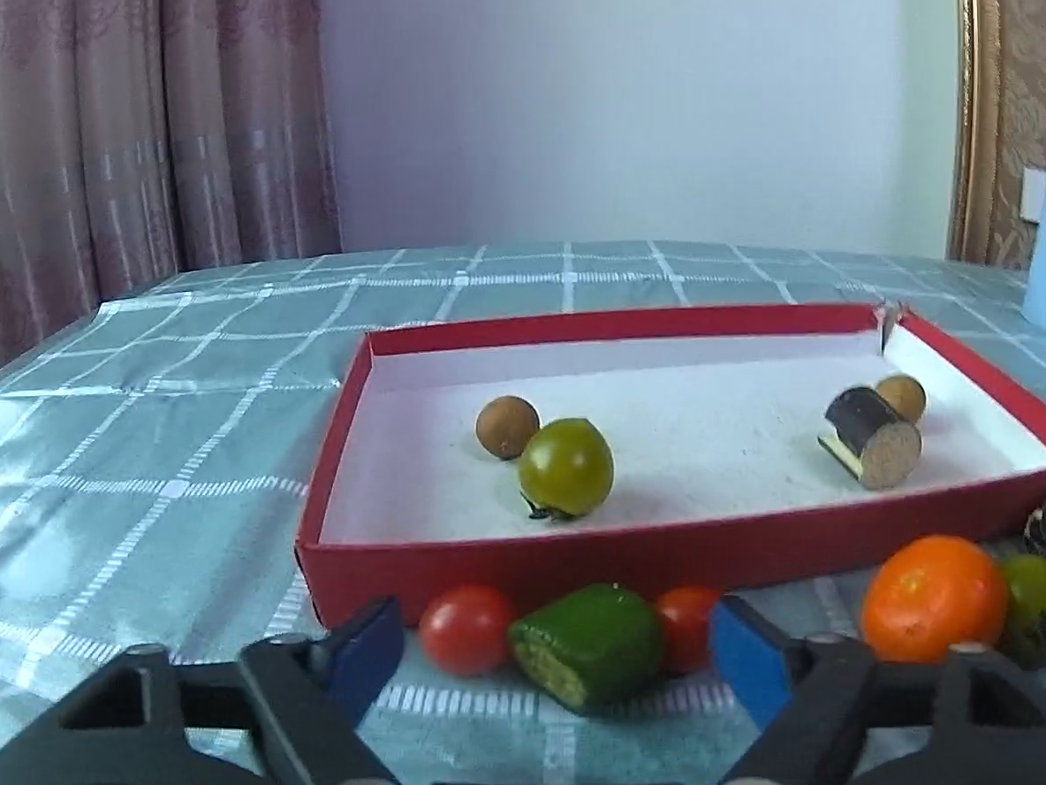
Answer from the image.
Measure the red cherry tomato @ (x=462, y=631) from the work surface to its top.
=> 2.1 centimeters
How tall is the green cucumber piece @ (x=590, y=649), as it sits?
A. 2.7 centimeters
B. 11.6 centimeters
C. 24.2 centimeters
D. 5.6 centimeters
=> A
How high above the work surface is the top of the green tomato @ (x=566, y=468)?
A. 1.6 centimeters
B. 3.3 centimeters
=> B
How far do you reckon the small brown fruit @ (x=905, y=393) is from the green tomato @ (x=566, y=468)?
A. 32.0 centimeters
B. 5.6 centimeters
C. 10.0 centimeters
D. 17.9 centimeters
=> D
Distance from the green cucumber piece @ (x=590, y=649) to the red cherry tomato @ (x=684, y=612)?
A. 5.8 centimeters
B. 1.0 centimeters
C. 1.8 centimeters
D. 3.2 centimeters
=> D
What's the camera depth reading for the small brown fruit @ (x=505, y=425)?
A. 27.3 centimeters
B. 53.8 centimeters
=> A
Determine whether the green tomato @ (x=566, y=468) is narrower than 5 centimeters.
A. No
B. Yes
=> B
